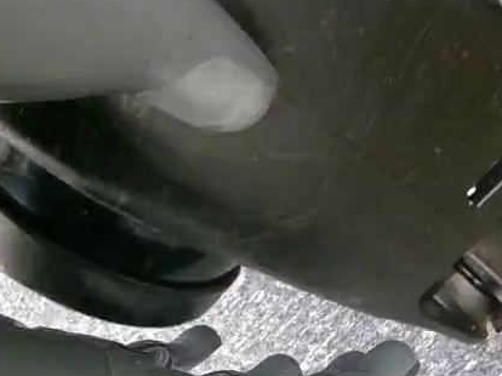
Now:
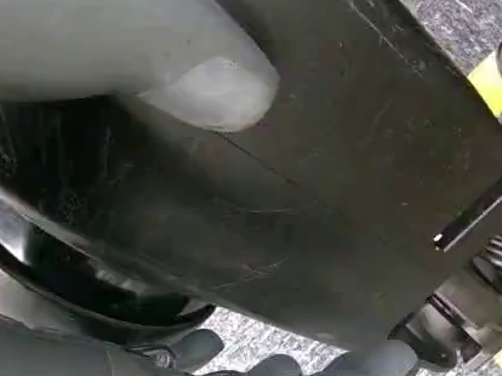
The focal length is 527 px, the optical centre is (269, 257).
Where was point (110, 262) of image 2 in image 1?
[131, 213]
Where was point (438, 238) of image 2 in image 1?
[472, 191]
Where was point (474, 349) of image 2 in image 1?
out of view
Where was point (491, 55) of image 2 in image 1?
out of view
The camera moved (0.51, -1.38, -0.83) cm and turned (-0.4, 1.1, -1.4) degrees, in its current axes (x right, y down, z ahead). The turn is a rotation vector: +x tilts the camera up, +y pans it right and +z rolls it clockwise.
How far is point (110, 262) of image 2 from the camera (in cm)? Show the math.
In image 1: (131, 213)
Lens distortion: small
Without the rotation = (131, 213) rotated by (0.4, -1.1, 1.4) degrees = (121, 206)
Shift in y = 206 - 262 = -56 px
Pixels from centre = 206 - 257 = -51 px
Depth = (focal length * move down - pixels from centre * move ahead) / shift = (527 * (-1.38) - (-51) * (-0.83)) / (-56) = (-727.26 - 42.33) / (-56) = -769.59 / (-56) = 13.7 cm
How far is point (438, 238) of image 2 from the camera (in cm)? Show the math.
In image 1: (472, 191)
Lens distortion: small
Without the rotation = (472, 191) rotated by (0.4, -1.1, 1.4) degrees = (462, 193)
Shift in y = 193 - 238 = -45 px
Pixels from centre = 193 - 257 = -64 px
Depth = (focal length * move down - pixels from centre * move ahead) / shift = (527 * (-1.38) - (-64) * (-0.83)) / (-45) = (-727.26 - 53.12) / (-45) = -780.38 / (-45) = 17.3 cm
